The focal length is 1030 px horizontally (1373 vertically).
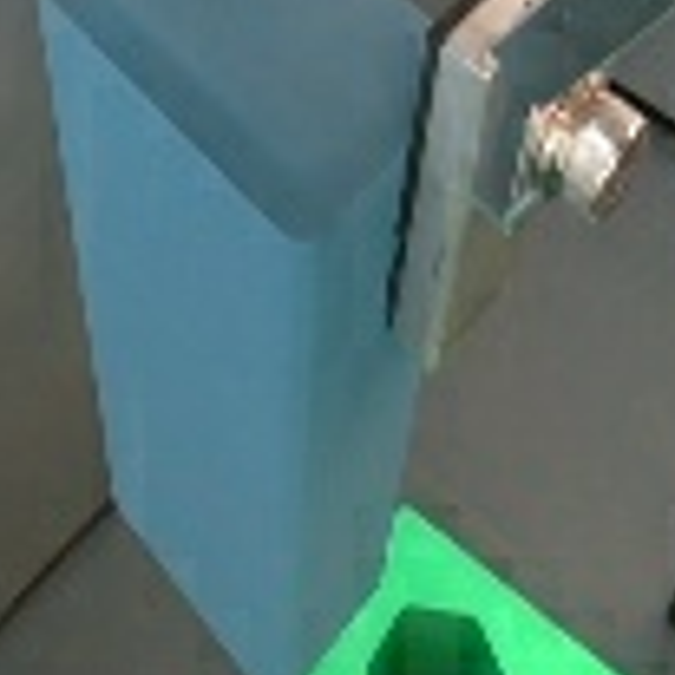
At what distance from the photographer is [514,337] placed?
540 millimetres

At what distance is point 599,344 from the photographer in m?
0.541

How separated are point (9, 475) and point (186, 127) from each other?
1.105 ft

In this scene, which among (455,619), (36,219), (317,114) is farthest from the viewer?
(36,219)

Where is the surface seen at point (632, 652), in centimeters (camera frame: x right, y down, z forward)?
(12.5, 10.1, 45.3)

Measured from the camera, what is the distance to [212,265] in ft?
0.438

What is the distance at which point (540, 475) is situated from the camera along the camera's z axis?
0.496 m

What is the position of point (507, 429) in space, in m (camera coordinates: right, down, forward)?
(0.081, 0.034, 0.508)

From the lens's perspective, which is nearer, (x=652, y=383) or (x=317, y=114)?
(x=317, y=114)

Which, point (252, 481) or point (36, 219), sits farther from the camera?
point (36, 219)

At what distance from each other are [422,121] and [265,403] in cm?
3.7

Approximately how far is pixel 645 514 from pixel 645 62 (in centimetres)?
23.5

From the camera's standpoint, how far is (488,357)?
531 mm

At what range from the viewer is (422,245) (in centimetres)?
12.9

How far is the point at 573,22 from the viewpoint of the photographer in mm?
110

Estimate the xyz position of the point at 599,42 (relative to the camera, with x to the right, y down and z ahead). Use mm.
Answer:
(27, -23, 110)

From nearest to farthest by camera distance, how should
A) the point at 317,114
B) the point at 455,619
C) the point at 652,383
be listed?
the point at 317,114, the point at 455,619, the point at 652,383

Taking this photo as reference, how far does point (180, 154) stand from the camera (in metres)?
0.127

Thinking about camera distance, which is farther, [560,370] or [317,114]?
[560,370]

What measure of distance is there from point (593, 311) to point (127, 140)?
44.7cm

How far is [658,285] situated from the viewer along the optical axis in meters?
0.565

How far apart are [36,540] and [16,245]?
0.097 m

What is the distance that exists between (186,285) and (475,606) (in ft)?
0.922
